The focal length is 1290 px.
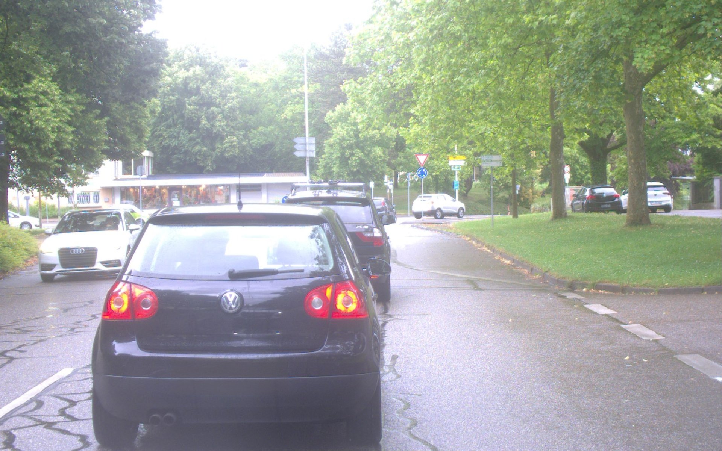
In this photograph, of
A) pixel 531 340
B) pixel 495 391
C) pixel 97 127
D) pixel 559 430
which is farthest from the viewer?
pixel 97 127

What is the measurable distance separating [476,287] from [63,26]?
1258cm

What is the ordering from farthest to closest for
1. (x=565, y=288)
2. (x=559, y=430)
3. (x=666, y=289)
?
1. (x=565, y=288)
2. (x=666, y=289)
3. (x=559, y=430)

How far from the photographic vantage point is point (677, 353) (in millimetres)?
12607

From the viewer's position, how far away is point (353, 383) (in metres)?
7.13

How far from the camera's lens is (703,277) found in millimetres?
20130

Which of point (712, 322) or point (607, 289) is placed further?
point (607, 289)

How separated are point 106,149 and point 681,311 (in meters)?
43.0

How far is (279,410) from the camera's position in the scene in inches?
278

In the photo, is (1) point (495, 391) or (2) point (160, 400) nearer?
(2) point (160, 400)

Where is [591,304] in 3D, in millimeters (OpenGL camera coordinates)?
(3338, -1197, -18478)

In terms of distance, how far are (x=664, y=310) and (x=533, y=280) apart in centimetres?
737

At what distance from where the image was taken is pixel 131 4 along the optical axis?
26.4 m

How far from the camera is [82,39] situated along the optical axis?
2954 centimetres

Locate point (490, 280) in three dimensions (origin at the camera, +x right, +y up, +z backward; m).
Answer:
(2.48, -1.10, -24.19)

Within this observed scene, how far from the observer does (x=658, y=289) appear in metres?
20.2

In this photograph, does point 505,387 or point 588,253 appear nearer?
point 505,387

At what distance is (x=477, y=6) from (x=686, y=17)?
15.6 metres

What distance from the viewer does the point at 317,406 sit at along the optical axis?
713cm

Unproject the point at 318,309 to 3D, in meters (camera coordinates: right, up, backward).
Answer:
(-0.22, -0.50, -7.25)

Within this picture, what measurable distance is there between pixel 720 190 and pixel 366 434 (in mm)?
70861

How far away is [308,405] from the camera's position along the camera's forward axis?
281 inches

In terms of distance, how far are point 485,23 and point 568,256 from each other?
13.0 metres
